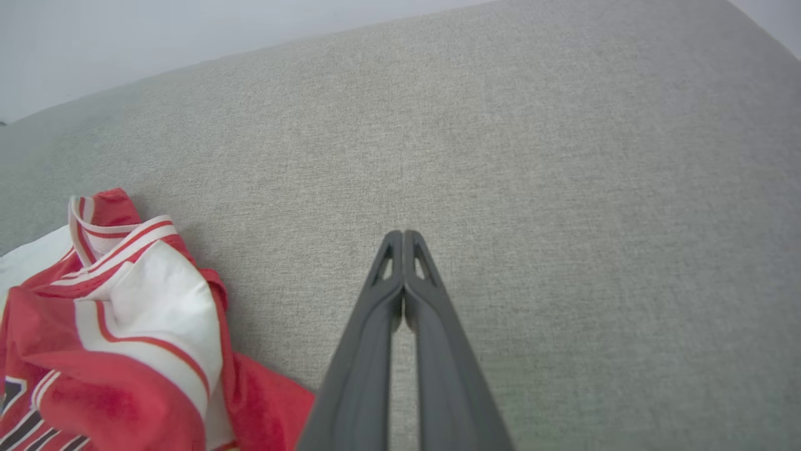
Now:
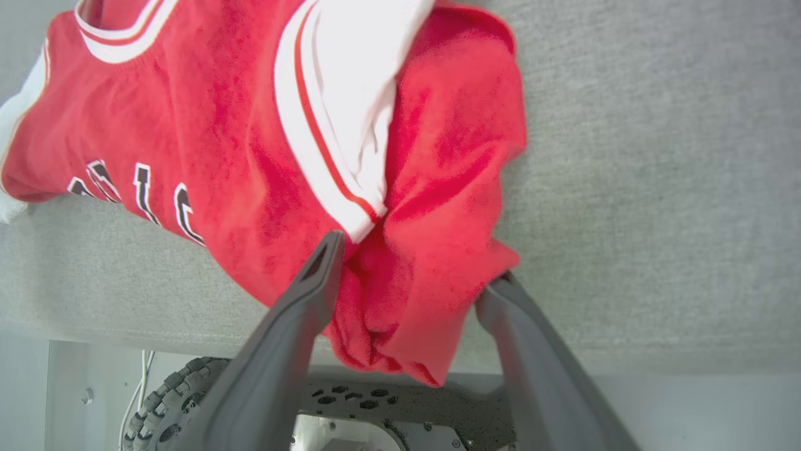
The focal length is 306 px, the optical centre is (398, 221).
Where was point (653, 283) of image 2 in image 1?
out of view
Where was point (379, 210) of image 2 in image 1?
out of view
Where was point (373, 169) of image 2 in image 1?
out of view
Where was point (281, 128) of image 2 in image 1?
out of view
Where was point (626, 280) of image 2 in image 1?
out of view
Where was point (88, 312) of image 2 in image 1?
out of view
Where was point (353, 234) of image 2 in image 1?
out of view
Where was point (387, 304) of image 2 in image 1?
out of view
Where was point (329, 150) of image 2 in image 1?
out of view
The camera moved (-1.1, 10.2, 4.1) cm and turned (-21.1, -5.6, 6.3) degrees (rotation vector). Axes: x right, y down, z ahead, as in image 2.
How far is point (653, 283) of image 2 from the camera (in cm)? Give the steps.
Match in image 1: out of view, so can't triangulate
Depth by eye ≈ 11.6 cm
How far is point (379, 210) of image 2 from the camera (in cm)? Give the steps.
Match in image 1: out of view, so can't triangulate
Depth by eye ≈ 11.5 cm
